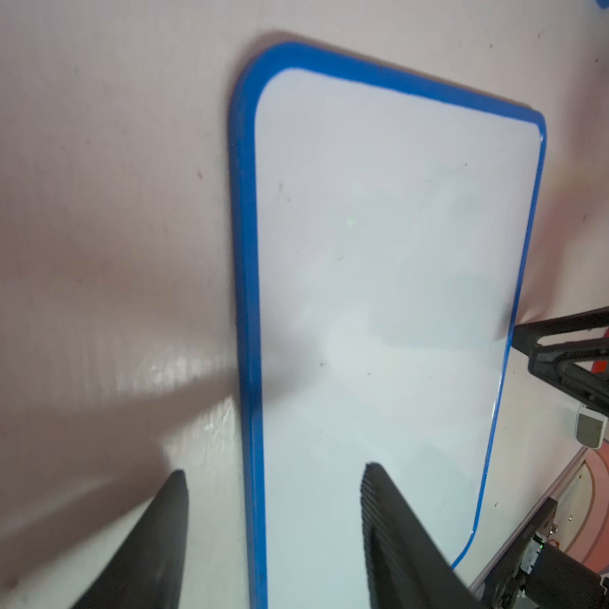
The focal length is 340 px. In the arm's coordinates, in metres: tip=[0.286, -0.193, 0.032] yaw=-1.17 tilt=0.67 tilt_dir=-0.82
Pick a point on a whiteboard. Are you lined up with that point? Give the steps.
Whiteboard: pixel (388, 168)
Going straight down, the gripper lands at: (225, 450)
Gap right in the picture ≈ 0.069 m
Gap up in the picture ≈ 0.085 m
Picture right, in the arm's axes = (cos(yaw), sin(yaw)) = (cos(-1.17), sin(-1.17)) = (0.390, -0.921)
Picture up, in the arm's axes = (-sin(yaw), cos(yaw)) = (0.921, 0.390)
Move = gap right · picture right + gap up · picture up = 0.069 · (0.390, -0.921) + 0.085 · (0.921, 0.390) = (0.105, -0.030) m
Target = tip + move = (0.286, -0.193) + (0.105, -0.030) = (0.391, -0.223) m
Distance to move = √(0.105² + (-0.030)²) = 0.109 m
Lined up (within 0.02 m)? 0.109 ≥ 0.02, so no
